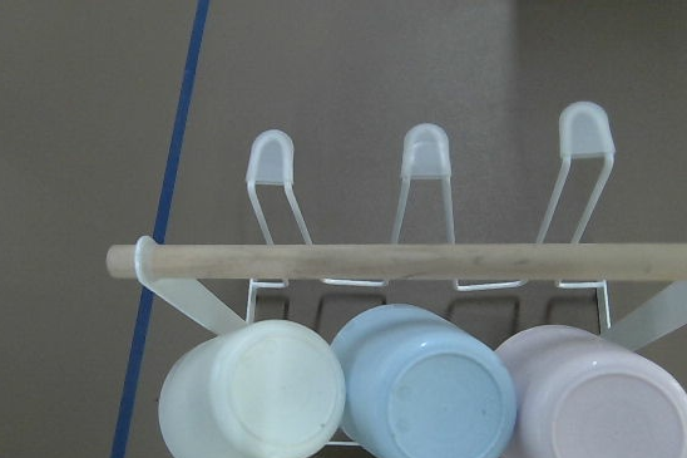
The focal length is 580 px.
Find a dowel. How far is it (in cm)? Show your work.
Location: (645, 262)
Edge pixels: (438, 245), (438, 279)
Apparent size = 279 - 245 = 34 px
Real size ≈ 1.2 cm
Depth = focal length · real size / apparent size = 580 · 1.2 / 34 = 20.5 cm
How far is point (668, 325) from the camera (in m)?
0.268
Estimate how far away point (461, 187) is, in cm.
40.5
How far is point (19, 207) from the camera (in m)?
0.452
